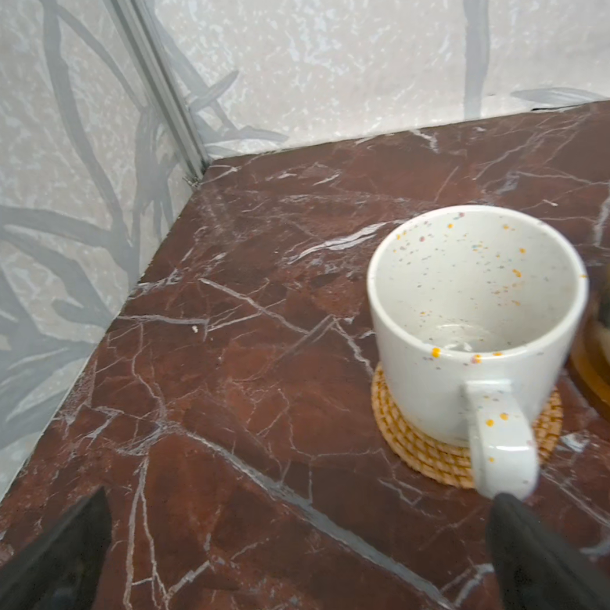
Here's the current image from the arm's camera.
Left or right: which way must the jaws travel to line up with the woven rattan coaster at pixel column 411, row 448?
right
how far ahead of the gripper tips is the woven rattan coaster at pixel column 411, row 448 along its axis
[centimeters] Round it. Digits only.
10
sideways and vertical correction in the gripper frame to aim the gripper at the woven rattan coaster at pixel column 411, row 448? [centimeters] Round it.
right 7; down 9
